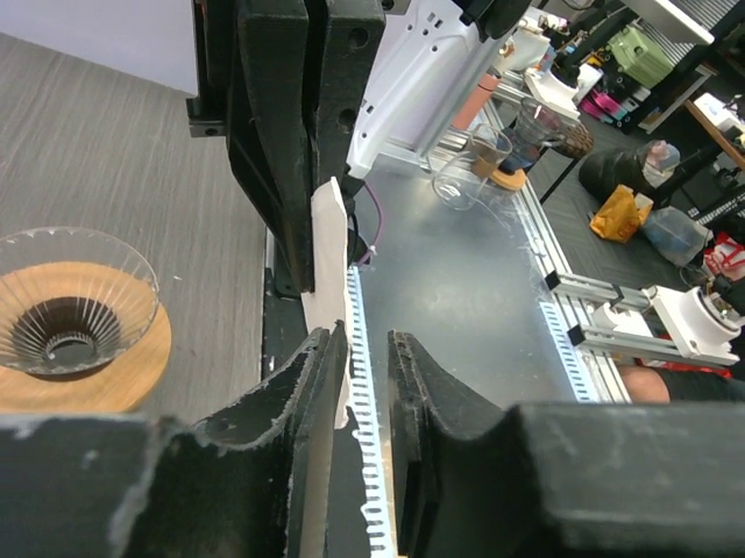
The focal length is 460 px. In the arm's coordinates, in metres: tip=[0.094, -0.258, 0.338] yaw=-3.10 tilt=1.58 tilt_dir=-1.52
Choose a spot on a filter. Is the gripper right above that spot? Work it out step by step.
Filter: pixel (78, 290)
Where the gripper would land: (209, 536)
Error right in the image ≈ -0.131 m
Error up in the image ≈ 0.107 m
Image right, in the arm's axes = (cos(yaw), sin(yaw)) = (cos(-3.10), sin(-3.10)) = (-0.999, -0.042)
Image up, in the arm's axes = (-sin(yaw), cos(yaw)) = (0.042, -0.999)
Move = error right · image right + error up · image up = -0.131 · (-0.999, -0.042) + 0.107 · (0.042, -0.999) = (0.135, -0.101) m
Target = tip + move = (0.094, -0.258) + (0.135, -0.101) = (0.229, -0.359) m
Distance to move = √(0.135² + (-0.101)²) = 0.169 m
Lined up (within 0.02 m)? 0.169 ≥ 0.02, so no
